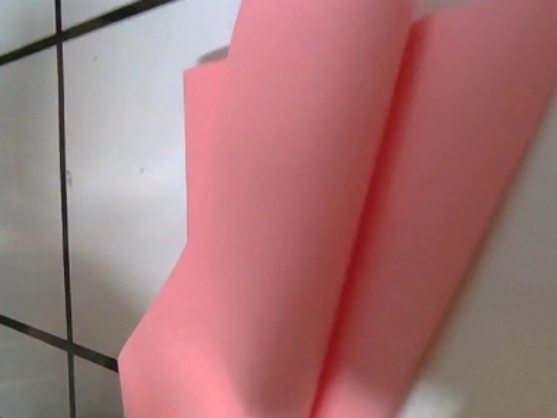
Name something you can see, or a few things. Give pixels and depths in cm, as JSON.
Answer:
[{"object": "paper", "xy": [334, 260], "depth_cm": 10.3}]

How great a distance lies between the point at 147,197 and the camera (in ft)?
0.496

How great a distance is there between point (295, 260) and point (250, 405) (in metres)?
0.034

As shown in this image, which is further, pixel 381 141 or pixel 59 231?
pixel 59 231

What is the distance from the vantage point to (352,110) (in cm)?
9.7

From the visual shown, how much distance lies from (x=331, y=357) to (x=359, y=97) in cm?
4.9

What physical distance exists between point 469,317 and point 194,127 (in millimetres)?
77

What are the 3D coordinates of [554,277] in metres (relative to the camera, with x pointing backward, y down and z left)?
(-0.082, 0.010, -0.041)

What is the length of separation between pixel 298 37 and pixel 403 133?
0.087ft

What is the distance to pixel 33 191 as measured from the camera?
0.649 ft

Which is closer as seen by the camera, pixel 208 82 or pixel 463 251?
pixel 463 251

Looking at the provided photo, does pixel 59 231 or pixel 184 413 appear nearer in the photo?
pixel 184 413

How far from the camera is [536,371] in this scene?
0.083 meters

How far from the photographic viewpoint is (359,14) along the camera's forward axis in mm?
96

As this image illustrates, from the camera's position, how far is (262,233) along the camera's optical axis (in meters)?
0.111

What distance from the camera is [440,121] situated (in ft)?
0.304

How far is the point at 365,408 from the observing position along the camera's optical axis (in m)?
0.103

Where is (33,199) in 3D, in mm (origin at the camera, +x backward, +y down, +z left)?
(-198, -3, 86)
